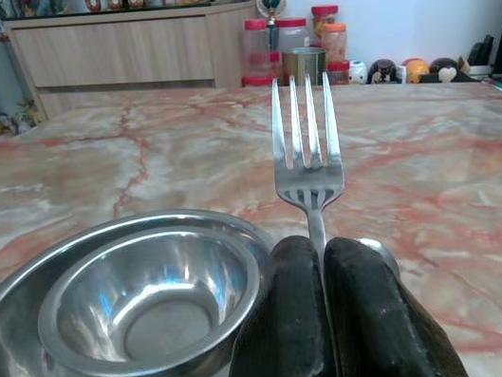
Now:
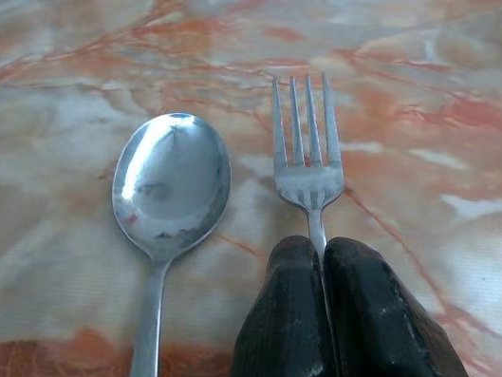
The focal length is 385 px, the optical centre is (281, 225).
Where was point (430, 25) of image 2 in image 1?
[479, 179]
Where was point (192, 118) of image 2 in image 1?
[376, 240]
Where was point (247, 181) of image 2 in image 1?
[401, 272]
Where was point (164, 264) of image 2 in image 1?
hidden
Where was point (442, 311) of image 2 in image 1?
out of view
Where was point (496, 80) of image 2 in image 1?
out of view
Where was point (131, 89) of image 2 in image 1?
hidden
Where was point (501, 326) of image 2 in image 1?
out of view
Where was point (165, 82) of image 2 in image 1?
[331, 219]
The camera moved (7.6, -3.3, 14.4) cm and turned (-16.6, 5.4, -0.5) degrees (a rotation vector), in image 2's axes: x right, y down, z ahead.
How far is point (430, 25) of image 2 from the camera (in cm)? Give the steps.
Same point in image 1: (479, 179)
Lens distortion: small
Without the rotation = (479, 179) rotated by (16.6, -5.4, 0.5) degrees = (449, 65)
Shift in y = 65 - 25 = 40 px
Pixels from centre = 65 - 225 = -160 px
Depth = (focal length * move down - pixels from centre * move ahead) / shift = (385 * (-3.3) - (-160) * 14.4) / 40 = (-1270.5 - (-2304)) / 40 = 1033.5 / 40 = 25.8 cm
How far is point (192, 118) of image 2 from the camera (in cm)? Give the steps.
Same point in image 1: (376, 240)
Lens distortion: small
Without the rotation = (376, 240) rotated by (16.6, -5.4, 0.5) degrees = (341, 128)
Shift in x = 341 - 192 = 149 px
Pixels from centre = 341 - 281 = 60 px
Depth = (focal length * move right - pixels from centre * move ahead) / shift = (385 * 7.6 - 60 * 14.4) / 149 = (2926 - 864) / 149 = 2062 / 149 = 13.8 cm
